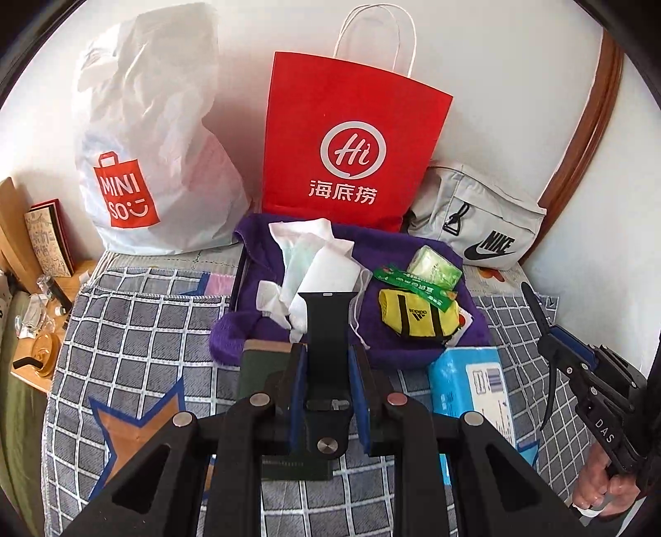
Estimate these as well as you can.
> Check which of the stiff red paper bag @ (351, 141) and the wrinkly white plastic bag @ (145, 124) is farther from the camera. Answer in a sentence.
That's the stiff red paper bag.
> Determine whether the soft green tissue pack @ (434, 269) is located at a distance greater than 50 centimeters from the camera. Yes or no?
no
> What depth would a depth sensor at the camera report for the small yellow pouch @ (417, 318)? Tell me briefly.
Roughly 31.3 centimeters from the viewpoint.
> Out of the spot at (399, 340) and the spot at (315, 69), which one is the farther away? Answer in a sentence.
The more distant is the spot at (399, 340).
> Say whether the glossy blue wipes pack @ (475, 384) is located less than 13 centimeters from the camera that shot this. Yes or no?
no
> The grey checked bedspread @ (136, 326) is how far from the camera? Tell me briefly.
Depth: 24.5 centimeters.
